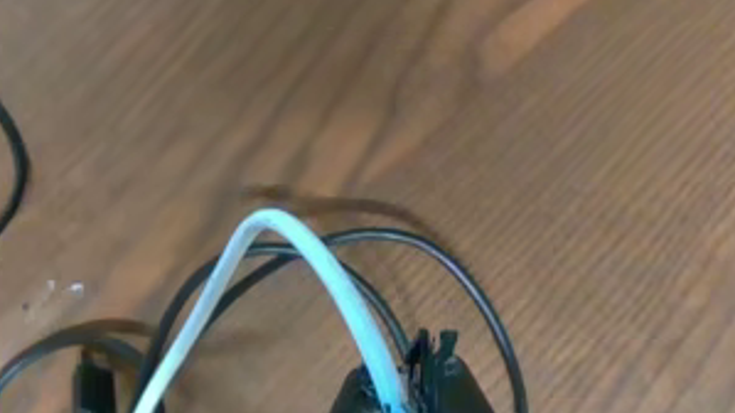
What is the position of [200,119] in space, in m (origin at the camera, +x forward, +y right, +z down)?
(0.351, -0.073, -0.039)

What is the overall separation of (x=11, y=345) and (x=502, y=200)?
0.692 feet

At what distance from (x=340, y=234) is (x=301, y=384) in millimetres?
61

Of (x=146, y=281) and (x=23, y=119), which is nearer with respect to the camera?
(x=146, y=281)

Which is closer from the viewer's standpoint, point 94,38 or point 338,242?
point 338,242

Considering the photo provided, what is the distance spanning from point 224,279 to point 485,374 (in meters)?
0.111

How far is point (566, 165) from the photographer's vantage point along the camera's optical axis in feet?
1.088

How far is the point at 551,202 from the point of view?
0.329 meters

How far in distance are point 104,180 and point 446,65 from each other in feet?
0.514

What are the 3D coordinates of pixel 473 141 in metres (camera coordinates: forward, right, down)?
(0.338, 0.045, -0.028)

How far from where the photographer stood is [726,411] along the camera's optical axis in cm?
30.5

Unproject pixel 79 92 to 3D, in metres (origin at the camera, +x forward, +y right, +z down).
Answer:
(0.359, -0.129, -0.052)

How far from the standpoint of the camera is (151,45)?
36.1 centimetres

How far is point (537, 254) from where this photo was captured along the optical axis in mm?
324

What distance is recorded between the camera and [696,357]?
12.23 inches

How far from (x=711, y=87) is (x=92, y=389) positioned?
0.285 meters

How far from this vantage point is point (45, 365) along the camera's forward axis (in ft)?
1.089

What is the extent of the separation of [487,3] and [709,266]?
0.146 meters

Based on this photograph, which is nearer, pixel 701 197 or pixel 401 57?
pixel 701 197

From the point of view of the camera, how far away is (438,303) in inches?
12.74

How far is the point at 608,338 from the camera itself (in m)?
0.315
